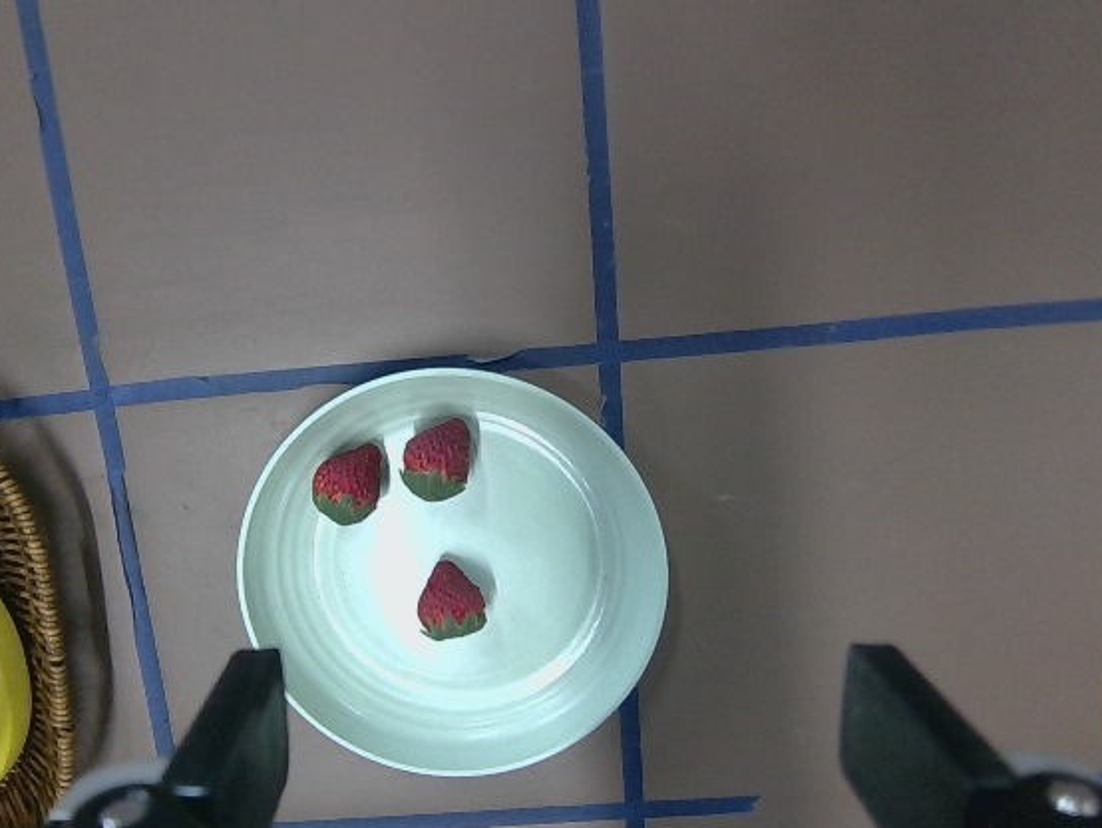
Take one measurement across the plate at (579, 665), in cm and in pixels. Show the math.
True size ≈ 20.1 cm
Edge pixels: (340, 394), (565, 749)
Size in pixels = √((565 − 340)² + (749 − 394)²) = 420 px
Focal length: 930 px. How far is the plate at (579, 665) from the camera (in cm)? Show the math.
Distance from the camera = focal length × true size ÷ size in pixels = 930 × 20.1 ÷ 420 = 44.5 cm
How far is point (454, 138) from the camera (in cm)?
40.6
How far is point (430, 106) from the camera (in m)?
0.404
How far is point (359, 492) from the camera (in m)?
0.415
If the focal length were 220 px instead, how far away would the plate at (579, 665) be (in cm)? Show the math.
Distance from the camera = focal length × true size ÷ size in pixels = 220 × 20.1 ÷ 420 = 10.5 cm
